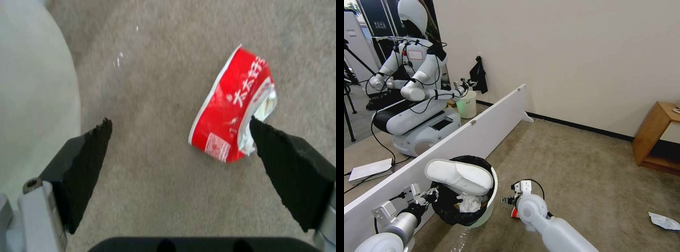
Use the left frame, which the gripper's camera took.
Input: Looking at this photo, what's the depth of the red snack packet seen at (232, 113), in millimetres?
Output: Looks like 279 mm.
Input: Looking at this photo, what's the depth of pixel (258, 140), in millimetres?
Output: Looks like 117 mm.
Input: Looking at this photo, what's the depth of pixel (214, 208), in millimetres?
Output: Looks like 278 mm.
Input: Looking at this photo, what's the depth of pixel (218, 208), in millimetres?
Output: Looks like 277 mm.
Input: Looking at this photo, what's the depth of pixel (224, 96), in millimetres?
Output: Looks like 291 mm.
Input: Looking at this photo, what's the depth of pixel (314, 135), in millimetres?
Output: Looks like 275 mm.
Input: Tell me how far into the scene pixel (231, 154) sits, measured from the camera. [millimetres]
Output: Around 267 mm.
